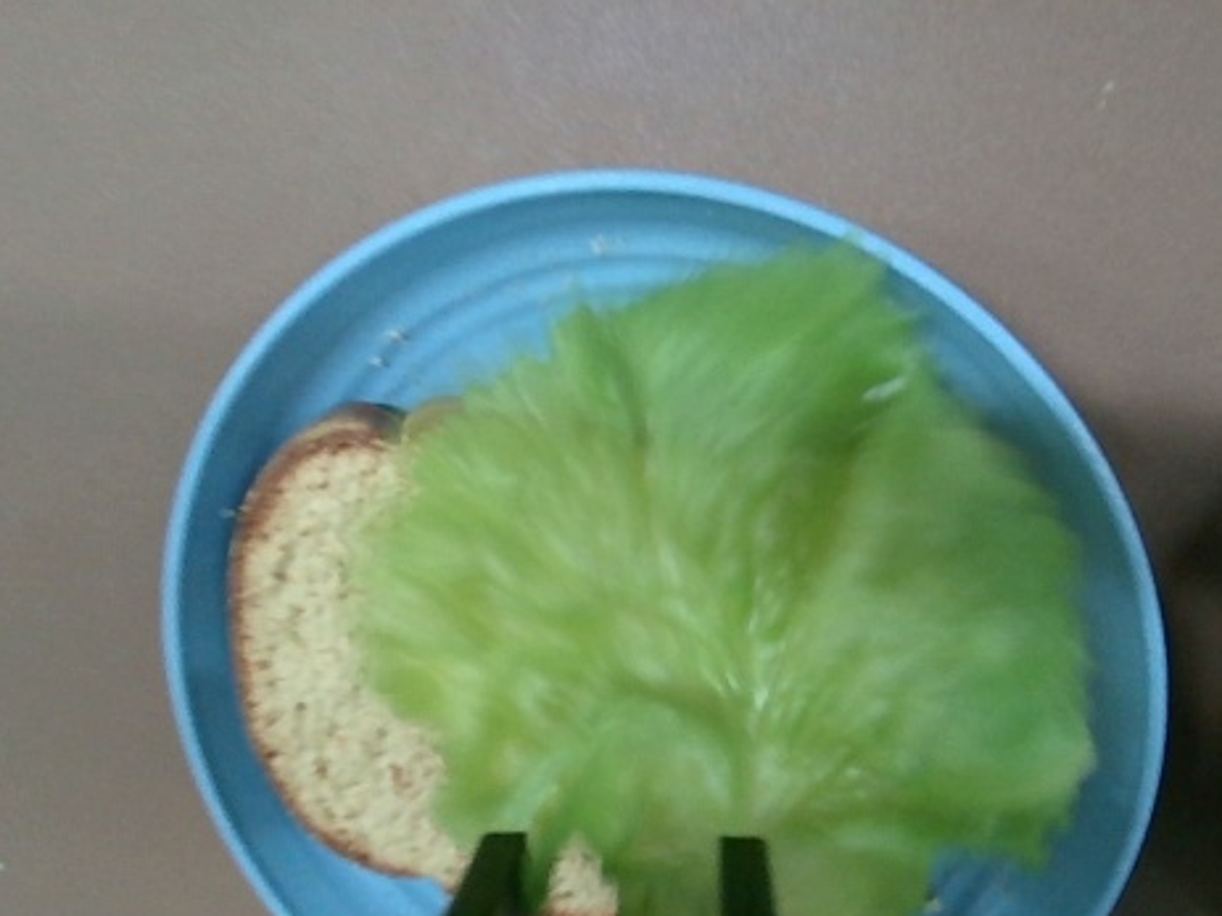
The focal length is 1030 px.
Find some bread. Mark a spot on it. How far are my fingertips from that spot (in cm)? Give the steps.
Where the fingertips would meet: pixel (625, 898), depth ≈ 16.4 cm
Bread: pixel (320, 685), depth ≈ 22.1 cm
Ahead = object depth − fingertip depth = 22.1 − 16.4 = 5.7 cm
Right of the fingertips ≈ -7.0 cm
Down from the fingertips ≈ -2.5 cm
Total distance = √(ahead² + right² + down²) = √(5.7² + (-7.0)² + (-2.5)²) = 9.4 cm
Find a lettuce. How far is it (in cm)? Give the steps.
Pixel: (740, 605)
Edge pixels: (436, 813), (1074, 541)
Apparent size = √((1074 − 436)² + (813 − 541)²) = 694 px
True size ≈ 11.8 cm
Depth = focal length × true size ÷ apparent size = 1030 × 11.8 ÷ 694 = 17.5 cm
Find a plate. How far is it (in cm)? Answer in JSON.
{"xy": [215, 526], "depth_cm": 22.3}
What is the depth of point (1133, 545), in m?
0.181
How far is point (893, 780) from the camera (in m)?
0.157
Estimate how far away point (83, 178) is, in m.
0.231
